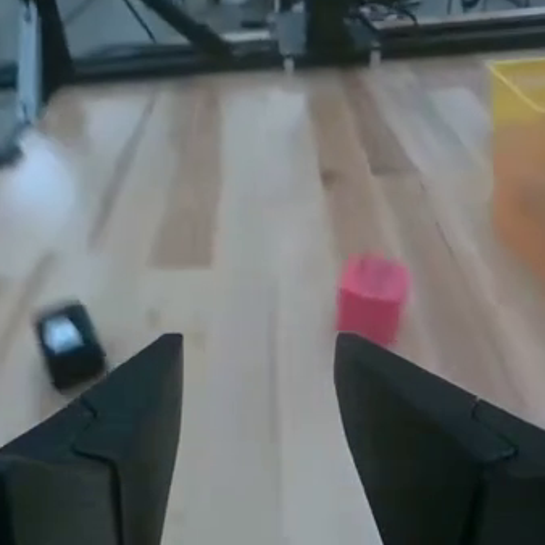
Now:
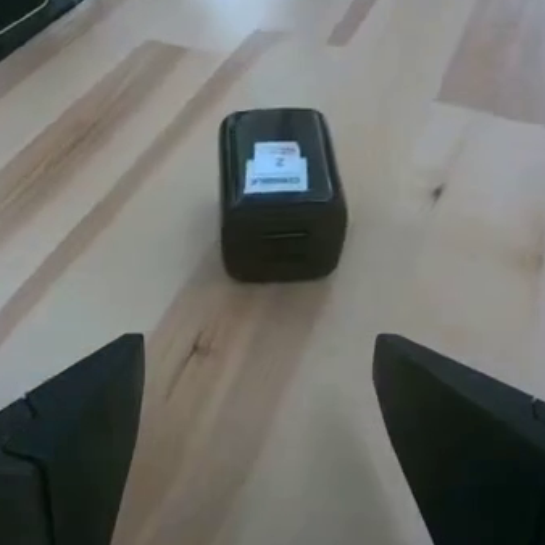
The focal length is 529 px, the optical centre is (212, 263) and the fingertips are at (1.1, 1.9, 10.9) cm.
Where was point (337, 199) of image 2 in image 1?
[94, 341]
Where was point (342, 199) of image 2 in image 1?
[97, 342]
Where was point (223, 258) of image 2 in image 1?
[52, 383]
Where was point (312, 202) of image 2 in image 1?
[83, 348]
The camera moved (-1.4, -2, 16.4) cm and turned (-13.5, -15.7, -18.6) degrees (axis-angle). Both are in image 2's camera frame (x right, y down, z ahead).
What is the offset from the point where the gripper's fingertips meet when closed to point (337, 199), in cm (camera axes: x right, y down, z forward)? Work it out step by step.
Match in image 1: (94, 341)
Lens distortion: small
With the camera's turn undone = (94, 341) rotated by (13.5, 15.7, 18.6) degrees = (241, 199)
Shift in x = 241 − 337 = -96 px
Pixels from centre = 241 − 212 = 29 px
Depth = (focal length × move right − pixels from centre × move ahead) ÷ shift = (529 × (-1.4) − 29 × 16.4) ÷ (-96) = (-740.6 − 475.6) ÷ (-96) = -1216.2 ÷ (-96) = 12.7 cm
Right of the camera = (x − centre x) × depth ÷ focal length = (337 − 212) × 12.7 ÷ 529 = 3.0 cm
Down from the camera = (y − centre y) × depth ÷ focal length = (199 − 263) × 12.7 ÷ 529 = -1.5 cm
Offset = (right, down, depth) − fingertips = (3.0, -1.5, 12.7) − (1.1, 1.9, 10.9) = (1.9, -3.4, 1.8) cm
Is that point where the fingertips would close? no
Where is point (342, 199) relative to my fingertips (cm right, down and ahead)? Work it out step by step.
Match in image 1: (97, 342)
Lens distortion: small
With the camera's turn undone = (97, 342) rotated by (13.5, 15.7, 18.6) degrees = (243, 201)
Shift in x = 243 − 342 = -99 px
Pixels from centre = 243 − 212 = 31 px
Depth = (focal length × move right − pixels from centre × move ahead) ÷ shift = (529 × (-1.4) − 31 × 16.4) ÷ (-99) = (-740.6 − 508.4) ÷ (-99) = -1249 ÷ (-99) = 12.6 cm
Right of the camera = (x − centre x) × depth ÷ focal length = (342 − 212) × 12.6 ÷ 529 = 3.1 cm
Down from the camera = (y − centre y) × depth ÷ focal length = (199 − 263) × 12.6 ÷ 529 = -1.5 cm
Offset = (right, down, depth) − fingertips = (3.1, -1.5, 12.6) − (1.1, 1.9, 10.9) = (2.0, -3.4, 1.7) cm
Is that point where the fingertips would close? no
